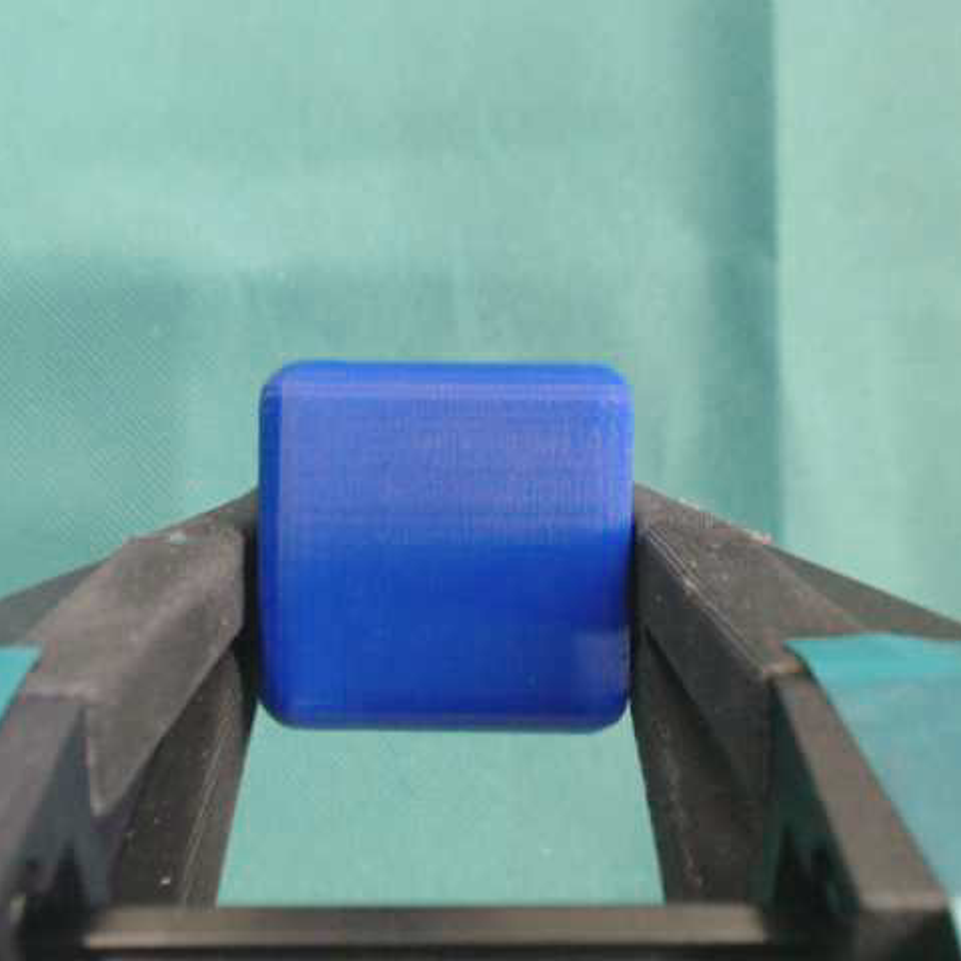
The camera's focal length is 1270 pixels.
The blue block at x=449, y=501 — how wide is it in reality? Report lengths in centimeters. Round it. Reply in plain English.
Width-wise, the blue block at x=449, y=501 comes in at 4 cm.
the depth at the blue block at x=449, y=501? Report lengths in centimeters. Round it. Reply in plain English.
The blue block at x=449, y=501 appears at a camera distance of 13 cm.
